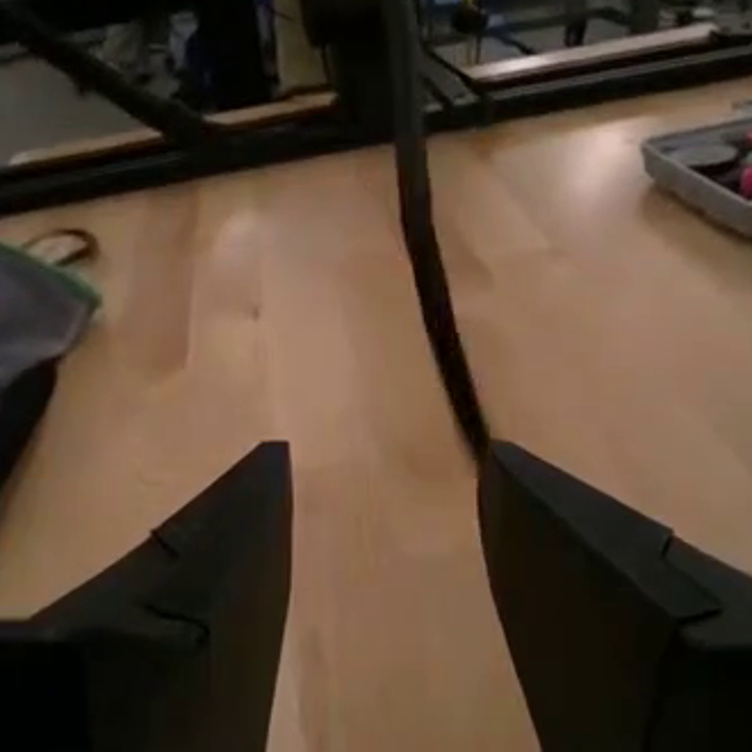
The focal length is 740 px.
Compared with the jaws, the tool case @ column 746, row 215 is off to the right.
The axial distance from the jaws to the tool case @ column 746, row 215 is 28.6 cm.
